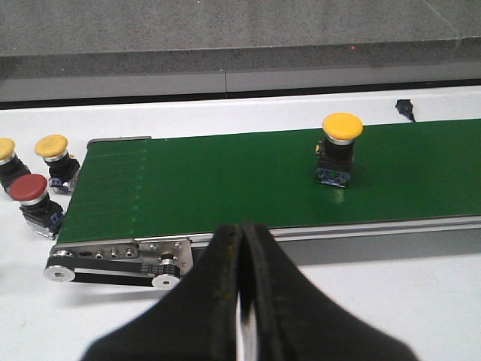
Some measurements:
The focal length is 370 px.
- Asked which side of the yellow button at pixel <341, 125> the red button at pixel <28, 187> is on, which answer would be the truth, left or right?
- Left
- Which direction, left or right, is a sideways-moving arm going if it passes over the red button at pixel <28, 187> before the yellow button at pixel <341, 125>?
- Right
